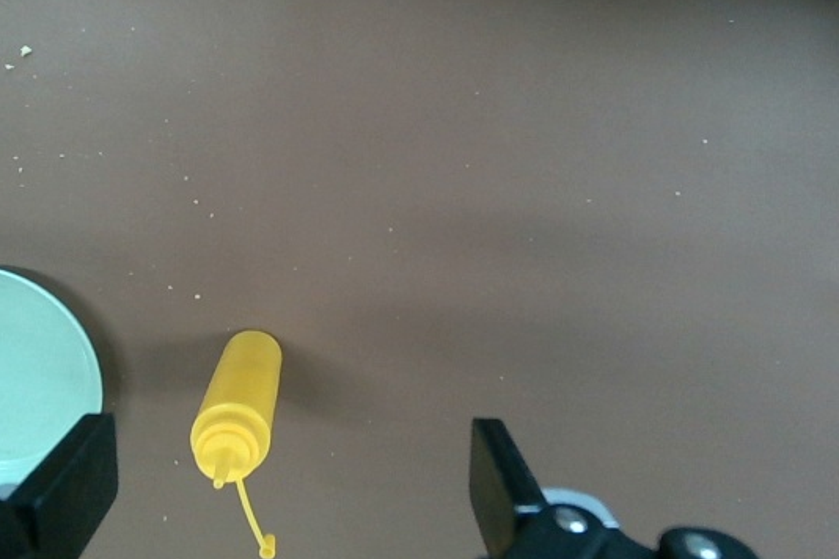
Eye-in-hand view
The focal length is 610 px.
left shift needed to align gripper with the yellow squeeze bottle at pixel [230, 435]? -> yes
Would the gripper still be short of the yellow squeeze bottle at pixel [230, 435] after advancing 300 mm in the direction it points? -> no
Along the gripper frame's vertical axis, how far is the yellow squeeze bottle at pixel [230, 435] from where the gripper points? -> down 94 mm
